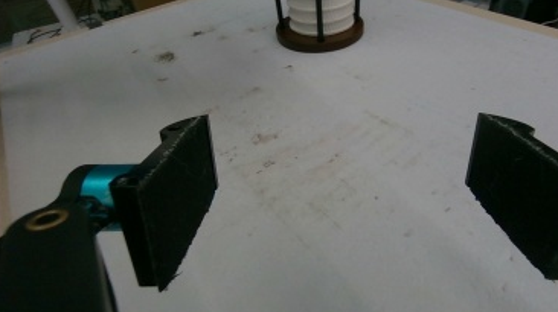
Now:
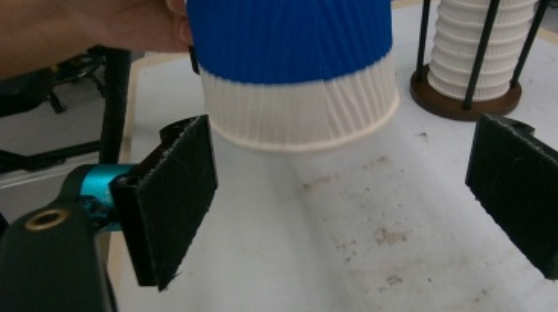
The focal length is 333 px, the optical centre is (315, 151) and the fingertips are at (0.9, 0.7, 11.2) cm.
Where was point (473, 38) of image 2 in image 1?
out of view
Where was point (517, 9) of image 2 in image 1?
out of view
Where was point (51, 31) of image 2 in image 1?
out of view
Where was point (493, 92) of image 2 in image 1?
[340, 25]
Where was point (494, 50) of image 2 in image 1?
out of view
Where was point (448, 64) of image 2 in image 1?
[299, 6]
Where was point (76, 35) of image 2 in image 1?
out of view
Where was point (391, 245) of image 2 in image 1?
[265, 143]
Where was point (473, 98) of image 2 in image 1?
[324, 32]
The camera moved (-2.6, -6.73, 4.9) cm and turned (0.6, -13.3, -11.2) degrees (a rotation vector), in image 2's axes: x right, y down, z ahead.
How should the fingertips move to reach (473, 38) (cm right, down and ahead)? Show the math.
In image 1: out of view, so can't triangulate
Depth ~ 27.8 cm
Right of the camera = (x - centre x) * depth / focal length = (473 - 315) * 27.8 / 333 = 13.2 cm
Down from the camera = (y - centre y) * depth / focal length = (38 - 151) * 27.8 / 333 = -9.4 cm
From the fingertips = (right, down, depth) - fingertips = (13.2, -9.4, 27.8) - (0.9, 0.7, 11.2) = (12.3, -10.1, 16.6) cm
Would the fingertips close on that exact spot? no
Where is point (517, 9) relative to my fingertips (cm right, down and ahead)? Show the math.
In image 1: out of view, so can't triangulate
Depth ~ 26.0 cm
Right of the camera ~ 16.0 cm
Down from the camera ~ -11.2 cm
From the fingertips = (right, down, depth) - fingertips = (16.0, -11.2, 26.0) - (0.9, 0.7, 11.2) = (15.1, -11.9, 14.8) cm
Would the fingertips close on that exact spot? no
